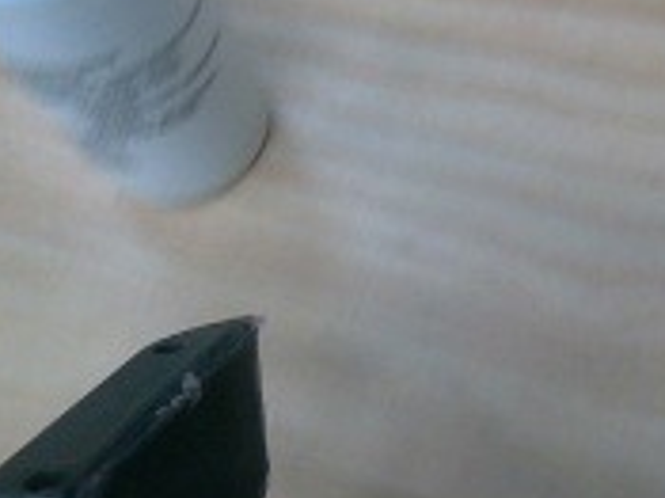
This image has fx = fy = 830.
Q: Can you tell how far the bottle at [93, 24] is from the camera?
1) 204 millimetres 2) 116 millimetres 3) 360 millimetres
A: 2
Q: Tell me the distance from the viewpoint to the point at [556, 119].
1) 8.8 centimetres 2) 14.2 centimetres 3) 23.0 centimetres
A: 2
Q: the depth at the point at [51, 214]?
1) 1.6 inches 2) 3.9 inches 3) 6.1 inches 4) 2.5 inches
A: 3
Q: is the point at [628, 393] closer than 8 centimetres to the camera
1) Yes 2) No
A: 2
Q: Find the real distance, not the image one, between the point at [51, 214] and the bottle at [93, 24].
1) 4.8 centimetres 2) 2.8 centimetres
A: 1
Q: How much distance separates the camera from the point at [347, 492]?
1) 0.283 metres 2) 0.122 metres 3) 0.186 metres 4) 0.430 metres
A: 2
